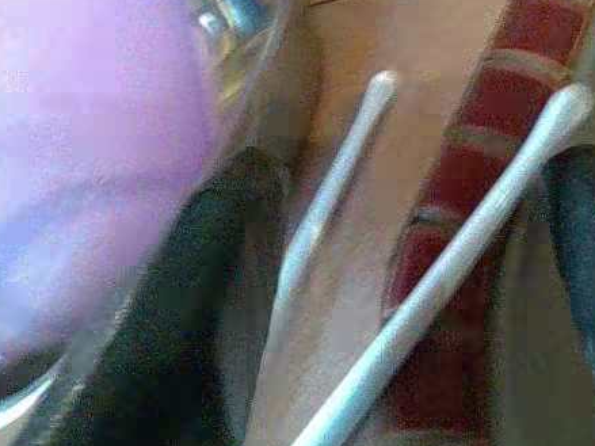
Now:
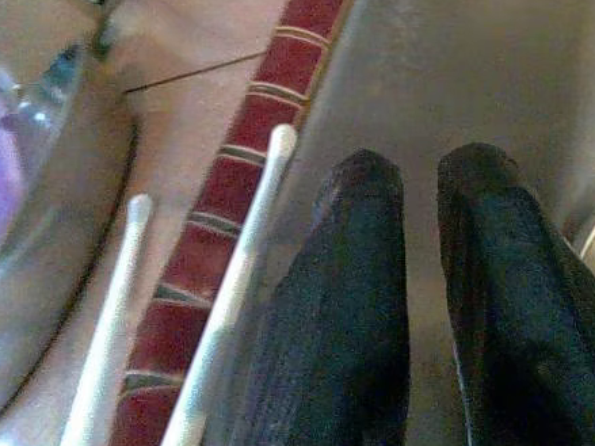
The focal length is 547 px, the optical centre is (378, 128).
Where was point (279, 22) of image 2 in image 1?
out of view
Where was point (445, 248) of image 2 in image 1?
on the gripper
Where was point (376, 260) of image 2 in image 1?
on the gripper
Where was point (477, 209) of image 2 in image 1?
on the gripper
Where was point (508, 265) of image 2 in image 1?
on the gripper
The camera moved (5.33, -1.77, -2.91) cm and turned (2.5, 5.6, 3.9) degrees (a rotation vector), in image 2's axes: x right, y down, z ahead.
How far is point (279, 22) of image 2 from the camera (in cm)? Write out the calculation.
Same point in image 1: out of view, so can't triangulate
Estimated depth ≈ 16.2 cm
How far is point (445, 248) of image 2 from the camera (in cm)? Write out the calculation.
Same point in image 1: it moves with the camera, so can't triangulate
Estimated depth ≈ 9.1 cm
